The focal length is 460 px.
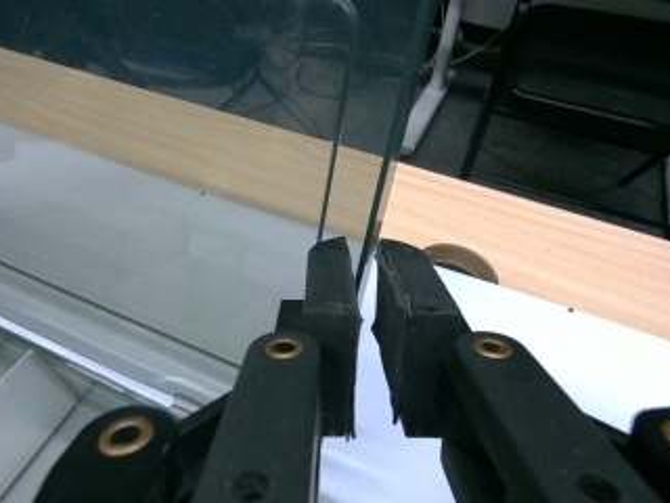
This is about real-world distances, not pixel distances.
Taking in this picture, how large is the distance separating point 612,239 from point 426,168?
3.350 ft

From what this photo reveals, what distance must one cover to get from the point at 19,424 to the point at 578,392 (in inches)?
8.37

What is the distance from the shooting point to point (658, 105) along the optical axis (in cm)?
78.0

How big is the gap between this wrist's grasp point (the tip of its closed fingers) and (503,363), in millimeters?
50

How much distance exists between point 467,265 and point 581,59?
0.78 meters

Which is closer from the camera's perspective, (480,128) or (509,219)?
(509,219)

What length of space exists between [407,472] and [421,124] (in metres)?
1.30

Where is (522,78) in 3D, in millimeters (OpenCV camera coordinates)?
(340, -314, 831)

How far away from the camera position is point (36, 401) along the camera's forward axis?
155mm

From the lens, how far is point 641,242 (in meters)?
0.28

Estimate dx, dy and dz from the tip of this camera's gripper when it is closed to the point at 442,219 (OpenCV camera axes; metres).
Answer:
(0.061, -0.027, 0.174)

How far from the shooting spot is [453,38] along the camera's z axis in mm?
1351

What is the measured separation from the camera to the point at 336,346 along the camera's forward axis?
0.254ft

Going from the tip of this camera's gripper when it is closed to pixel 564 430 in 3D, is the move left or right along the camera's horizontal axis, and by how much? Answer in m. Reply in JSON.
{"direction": "right", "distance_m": 0.021}

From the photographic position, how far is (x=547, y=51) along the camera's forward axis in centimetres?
85.9

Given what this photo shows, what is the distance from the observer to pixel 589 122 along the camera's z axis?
0.80 meters

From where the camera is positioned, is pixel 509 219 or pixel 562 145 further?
pixel 562 145

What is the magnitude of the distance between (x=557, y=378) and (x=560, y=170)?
1.28 metres

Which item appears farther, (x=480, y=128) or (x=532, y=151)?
(x=532, y=151)

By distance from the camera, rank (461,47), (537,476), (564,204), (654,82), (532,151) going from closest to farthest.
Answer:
(537,476), (654,82), (564,204), (532,151), (461,47)

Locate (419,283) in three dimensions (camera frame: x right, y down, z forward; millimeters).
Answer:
(16, 6, 86)

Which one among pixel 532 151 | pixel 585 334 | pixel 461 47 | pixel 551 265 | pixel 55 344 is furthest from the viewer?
pixel 461 47

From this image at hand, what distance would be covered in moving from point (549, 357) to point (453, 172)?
112.4 centimetres

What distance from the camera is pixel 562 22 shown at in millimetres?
919

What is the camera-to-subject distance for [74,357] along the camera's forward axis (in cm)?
14.7

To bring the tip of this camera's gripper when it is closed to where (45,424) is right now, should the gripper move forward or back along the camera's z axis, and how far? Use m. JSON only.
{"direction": "forward", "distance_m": 0.050}

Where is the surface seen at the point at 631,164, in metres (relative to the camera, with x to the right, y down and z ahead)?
(0.867, -0.255, 1.346)
